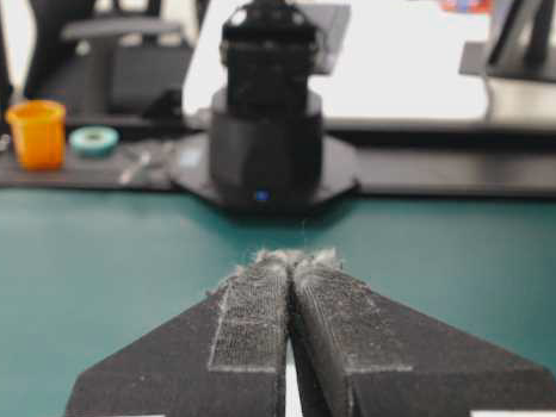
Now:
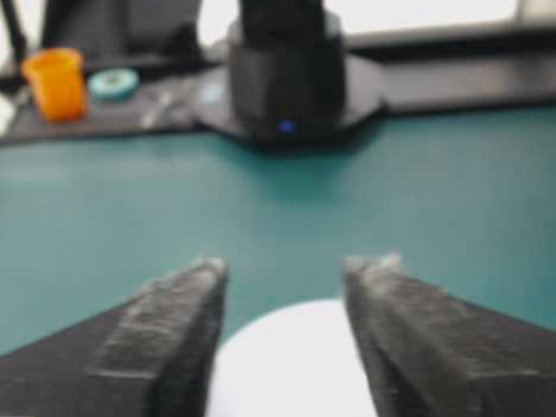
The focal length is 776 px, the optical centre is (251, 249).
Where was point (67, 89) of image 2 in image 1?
[48, 140]
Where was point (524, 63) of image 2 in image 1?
[491, 160]
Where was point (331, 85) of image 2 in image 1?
[307, 161]
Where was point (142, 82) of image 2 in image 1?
[122, 141]
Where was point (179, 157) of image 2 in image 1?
[153, 216]
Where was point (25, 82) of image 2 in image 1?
[6, 130]
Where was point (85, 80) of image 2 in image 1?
[66, 133]
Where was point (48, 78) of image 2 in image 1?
[30, 127]
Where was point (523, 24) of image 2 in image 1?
[491, 124]
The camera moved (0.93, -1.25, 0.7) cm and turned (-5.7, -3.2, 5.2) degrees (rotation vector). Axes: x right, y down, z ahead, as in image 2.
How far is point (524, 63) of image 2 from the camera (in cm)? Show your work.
Same point in image 1: (491, 160)
Lens distortion: small
With the camera's turn undone = (491, 160) rotated by (5.7, 3.2, -5.2) degrees = (531, 54)
Disparity in y = 54 − 63 = -9 px, too small to triangulate
Estimated depth ≈ 84.8 cm
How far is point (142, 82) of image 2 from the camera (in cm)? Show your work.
Same point in image 1: (122, 141)
Lens distortion: small
With the camera's turn undone = (122, 141) rotated by (5.7, 3.2, -5.2) degrees = (151, 73)
Disparity in x = 151 − 142 = 9 px, too small to triangulate
Estimated depth ≈ 89.0 cm
